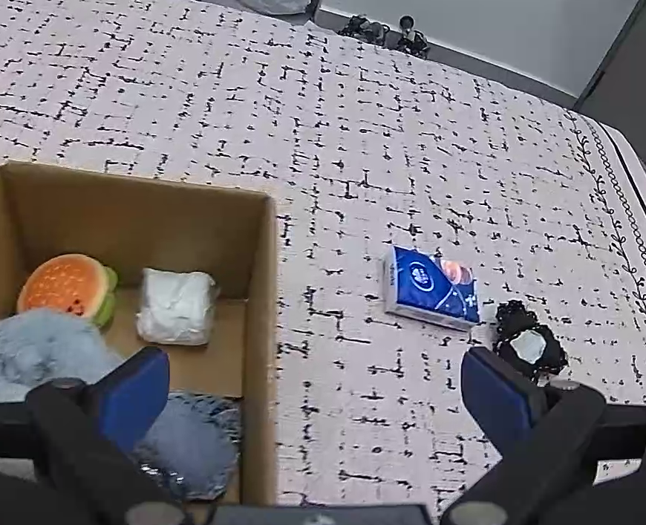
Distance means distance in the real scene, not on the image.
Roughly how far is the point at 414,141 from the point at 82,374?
40.5cm

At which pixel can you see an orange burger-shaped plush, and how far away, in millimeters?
[69,285], 282 millimeters

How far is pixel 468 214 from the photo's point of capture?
496 mm

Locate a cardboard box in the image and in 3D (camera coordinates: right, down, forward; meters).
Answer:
[262,321], at (-0.028, 0.028, 0.256)

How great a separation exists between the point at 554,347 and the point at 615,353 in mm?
90

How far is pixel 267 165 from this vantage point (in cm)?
45.5

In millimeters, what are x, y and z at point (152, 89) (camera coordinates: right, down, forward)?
(-160, -161, 484)

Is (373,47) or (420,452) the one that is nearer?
(420,452)

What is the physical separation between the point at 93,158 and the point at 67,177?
0.530ft

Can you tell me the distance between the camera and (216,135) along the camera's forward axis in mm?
468

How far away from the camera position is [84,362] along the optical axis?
231 mm

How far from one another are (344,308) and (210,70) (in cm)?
29.5

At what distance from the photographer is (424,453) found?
329 millimetres

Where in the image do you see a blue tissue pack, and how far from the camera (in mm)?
(433, 285), 394 mm

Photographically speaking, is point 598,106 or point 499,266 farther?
point 598,106

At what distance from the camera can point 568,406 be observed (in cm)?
9.0

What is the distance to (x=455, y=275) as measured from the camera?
0.410 m

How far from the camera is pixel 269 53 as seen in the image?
566 mm

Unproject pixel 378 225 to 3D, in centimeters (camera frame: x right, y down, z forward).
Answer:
(4.5, -3.0, 44.9)

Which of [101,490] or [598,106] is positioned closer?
[101,490]
